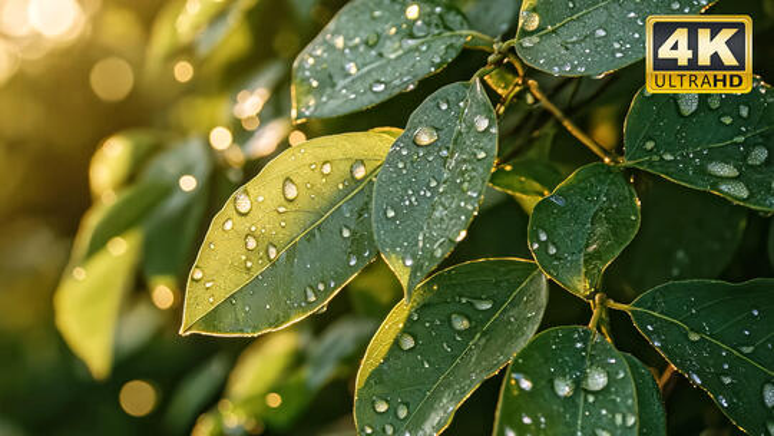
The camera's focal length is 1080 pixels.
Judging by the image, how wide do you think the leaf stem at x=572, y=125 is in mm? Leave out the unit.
3
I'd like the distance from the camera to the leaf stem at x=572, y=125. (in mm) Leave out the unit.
364
